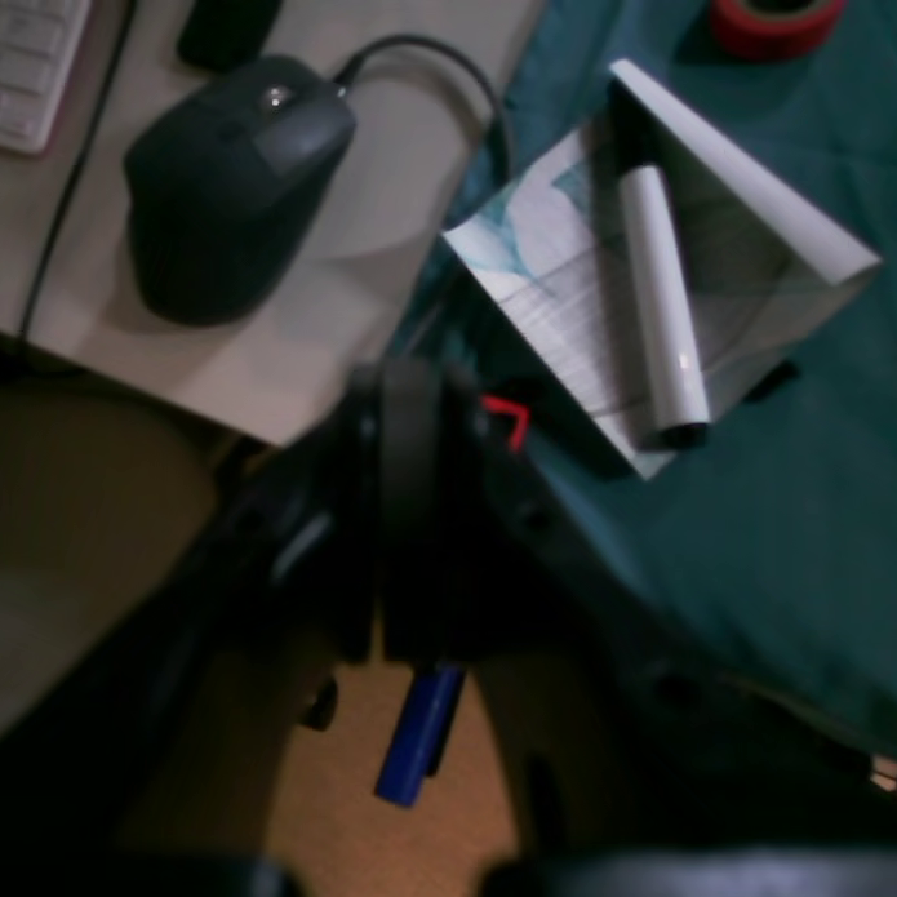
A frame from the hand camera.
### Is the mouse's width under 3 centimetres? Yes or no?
no

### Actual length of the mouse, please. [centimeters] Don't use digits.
twelve centimetres

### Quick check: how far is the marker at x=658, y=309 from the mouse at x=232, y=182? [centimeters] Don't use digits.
sixteen centimetres

